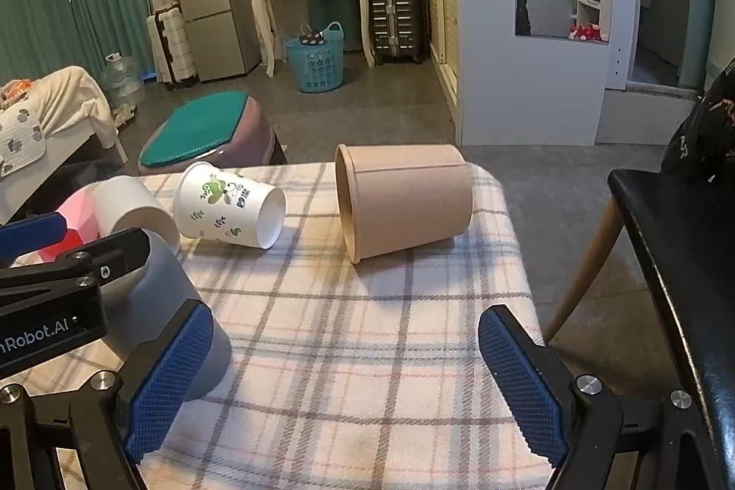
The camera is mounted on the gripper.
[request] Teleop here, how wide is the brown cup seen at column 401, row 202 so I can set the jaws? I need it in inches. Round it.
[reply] 3 inches
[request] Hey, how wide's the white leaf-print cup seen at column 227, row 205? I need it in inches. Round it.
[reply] 2 inches
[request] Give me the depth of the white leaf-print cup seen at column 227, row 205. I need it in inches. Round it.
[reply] 11 inches
